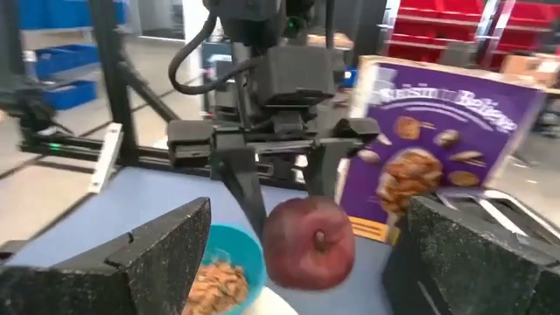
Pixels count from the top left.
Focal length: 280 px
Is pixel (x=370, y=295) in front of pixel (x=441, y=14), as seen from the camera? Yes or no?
yes
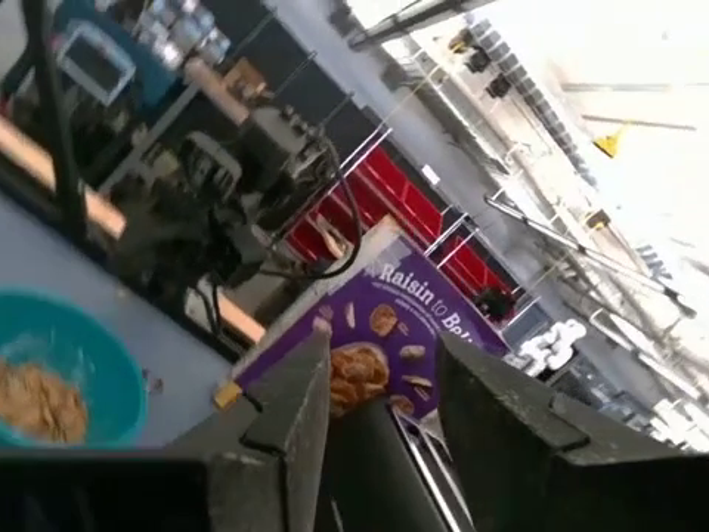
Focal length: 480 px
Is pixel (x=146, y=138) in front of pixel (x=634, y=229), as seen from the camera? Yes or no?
yes
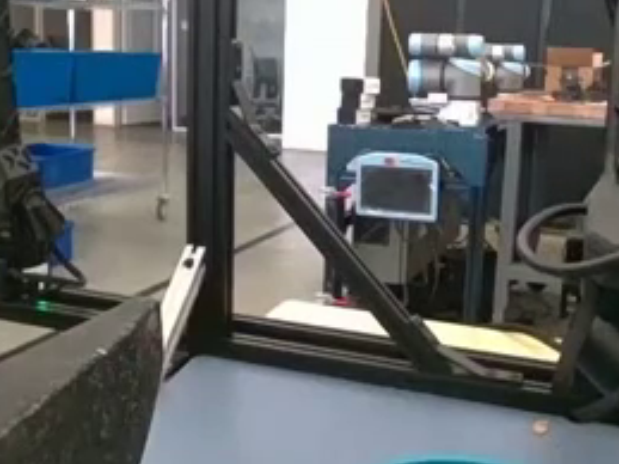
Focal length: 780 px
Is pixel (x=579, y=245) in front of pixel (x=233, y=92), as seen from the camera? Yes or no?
yes
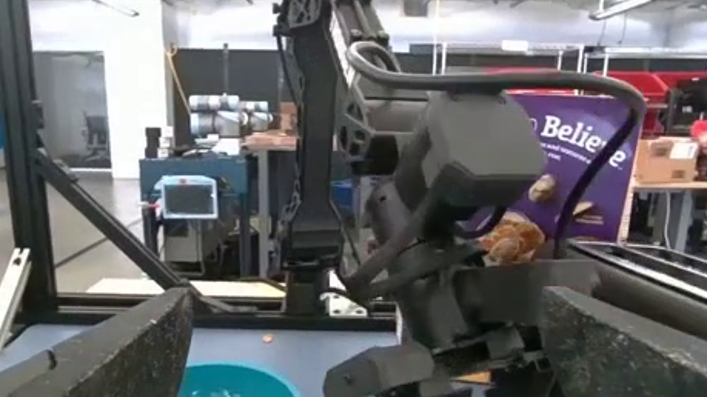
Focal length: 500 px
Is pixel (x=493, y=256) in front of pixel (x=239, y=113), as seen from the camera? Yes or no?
yes
